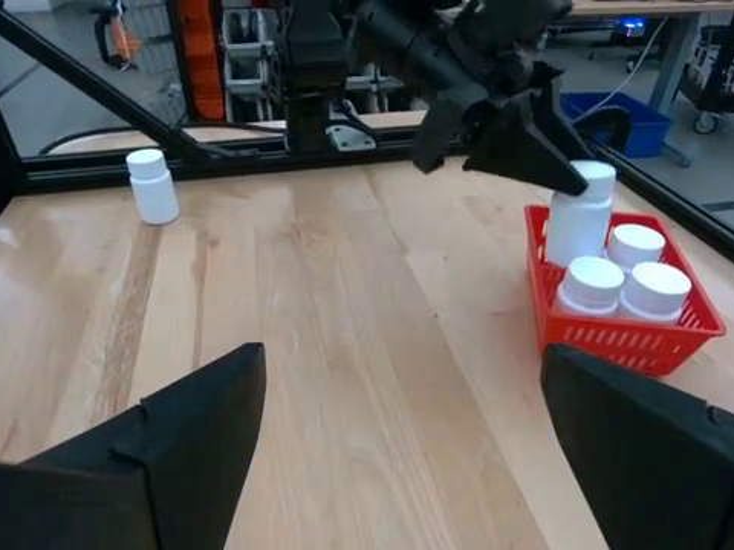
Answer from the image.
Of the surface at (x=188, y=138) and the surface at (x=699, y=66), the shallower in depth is the surface at (x=188, y=138).
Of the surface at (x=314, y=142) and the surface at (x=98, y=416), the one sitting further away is the surface at (x=314, y=142).
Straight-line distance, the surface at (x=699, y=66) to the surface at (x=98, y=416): 373.0 cm.
